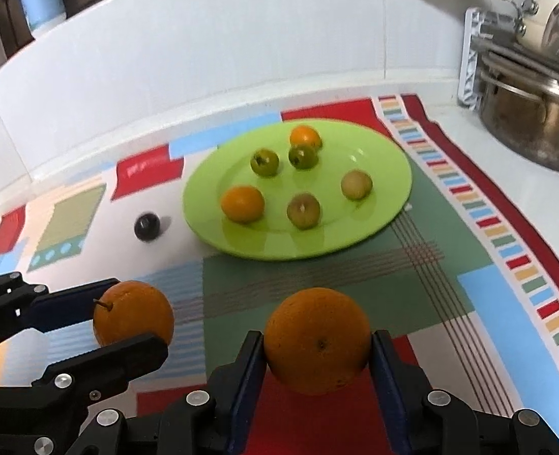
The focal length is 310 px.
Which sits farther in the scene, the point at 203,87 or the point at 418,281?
the point at 203,87

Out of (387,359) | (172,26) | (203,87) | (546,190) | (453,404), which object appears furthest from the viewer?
(203,87)

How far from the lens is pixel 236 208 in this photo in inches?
10.30

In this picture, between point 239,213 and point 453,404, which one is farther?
point 239,213

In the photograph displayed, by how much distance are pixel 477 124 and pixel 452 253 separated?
0.27 meters

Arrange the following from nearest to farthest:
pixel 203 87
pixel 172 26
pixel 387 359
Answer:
pixel 387 359, pixel 172 26, pixel 203 87

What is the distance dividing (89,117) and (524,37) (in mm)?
585

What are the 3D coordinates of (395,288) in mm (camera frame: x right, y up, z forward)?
(81, -42, 206)

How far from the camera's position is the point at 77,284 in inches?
10.62

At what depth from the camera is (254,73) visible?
0.38 m

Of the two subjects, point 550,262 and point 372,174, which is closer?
point 550,262

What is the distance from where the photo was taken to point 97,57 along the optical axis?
0.32 m

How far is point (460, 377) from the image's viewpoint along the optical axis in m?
0.15

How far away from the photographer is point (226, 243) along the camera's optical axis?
241mm

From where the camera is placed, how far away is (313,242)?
0.23m

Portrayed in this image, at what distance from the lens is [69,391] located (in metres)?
0.07

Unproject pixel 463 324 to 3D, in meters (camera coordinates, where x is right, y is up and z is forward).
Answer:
(0.121, -0.063, 0.174)

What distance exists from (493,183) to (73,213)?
0.52 meters

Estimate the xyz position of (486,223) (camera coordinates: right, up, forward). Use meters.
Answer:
(0.181, 0.006, 0.233)

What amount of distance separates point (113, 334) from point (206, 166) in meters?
0.25

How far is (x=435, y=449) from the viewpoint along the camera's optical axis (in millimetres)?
53

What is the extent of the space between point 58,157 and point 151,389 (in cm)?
41.1

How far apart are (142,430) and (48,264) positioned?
34.5 centimetres
